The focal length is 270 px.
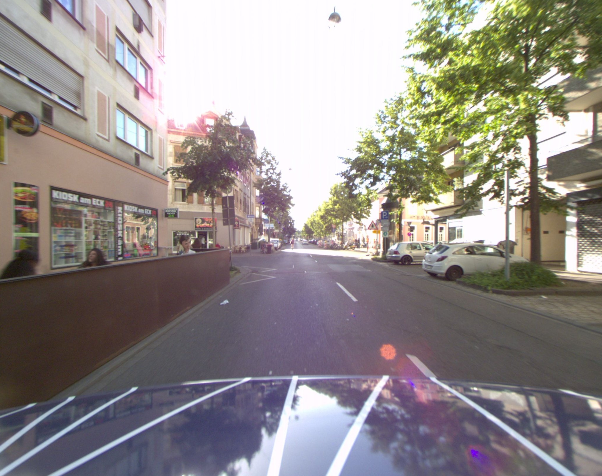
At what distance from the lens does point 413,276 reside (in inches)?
505

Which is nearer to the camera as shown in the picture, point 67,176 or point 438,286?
point 67,176

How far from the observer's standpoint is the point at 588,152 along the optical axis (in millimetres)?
10325

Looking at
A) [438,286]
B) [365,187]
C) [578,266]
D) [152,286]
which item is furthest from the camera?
[365,187]

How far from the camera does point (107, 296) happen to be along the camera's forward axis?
3.38 meters

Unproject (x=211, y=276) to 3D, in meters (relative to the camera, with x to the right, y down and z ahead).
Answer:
(-2.55, 1.10, 7.52)

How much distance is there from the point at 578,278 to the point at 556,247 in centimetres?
498

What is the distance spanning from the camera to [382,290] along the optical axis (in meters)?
9.18

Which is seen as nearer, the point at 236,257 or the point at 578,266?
the point at 578,266

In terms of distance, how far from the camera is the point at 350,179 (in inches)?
780

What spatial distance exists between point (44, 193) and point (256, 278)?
299 inches

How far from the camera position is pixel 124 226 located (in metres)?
10.4

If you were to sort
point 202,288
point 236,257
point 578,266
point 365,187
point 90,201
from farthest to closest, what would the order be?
point 236,257 → point 365,187 → point 578,266 → point 90,201 → point 202,288

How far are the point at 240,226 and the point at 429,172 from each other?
62.0 ft

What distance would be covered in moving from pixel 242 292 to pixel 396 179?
13256 millimetres

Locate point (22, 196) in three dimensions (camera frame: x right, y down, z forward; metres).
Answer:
(-6.75, -1.00, 6.37)

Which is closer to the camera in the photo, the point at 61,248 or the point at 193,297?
the point at 193,297

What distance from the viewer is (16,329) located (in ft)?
7.53

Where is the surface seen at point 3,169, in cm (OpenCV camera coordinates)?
(-685, -157, 605)

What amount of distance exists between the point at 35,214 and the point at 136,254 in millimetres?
4733

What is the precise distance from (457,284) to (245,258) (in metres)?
17.4

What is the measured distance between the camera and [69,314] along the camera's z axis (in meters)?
2.83

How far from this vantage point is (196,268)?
21.2 ft
